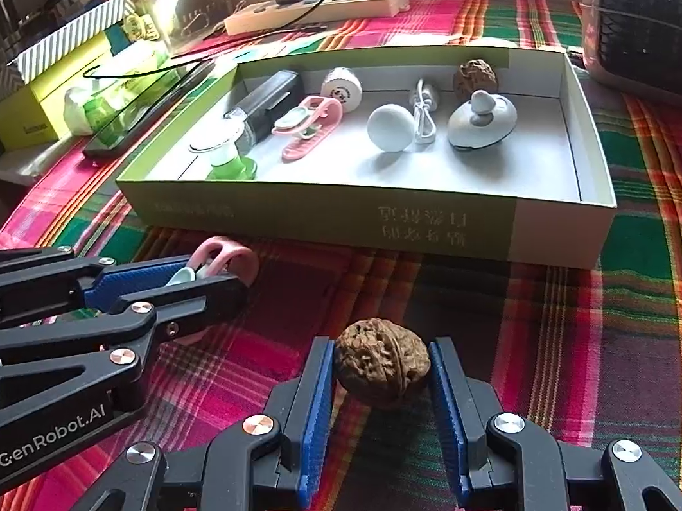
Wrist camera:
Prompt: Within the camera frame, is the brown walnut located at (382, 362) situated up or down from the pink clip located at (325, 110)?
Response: Down

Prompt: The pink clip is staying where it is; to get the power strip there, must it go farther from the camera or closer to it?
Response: Closer

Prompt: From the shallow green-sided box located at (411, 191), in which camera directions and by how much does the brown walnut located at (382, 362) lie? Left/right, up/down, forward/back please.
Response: 11 mm to the left, 51 mm down and 34 mm back

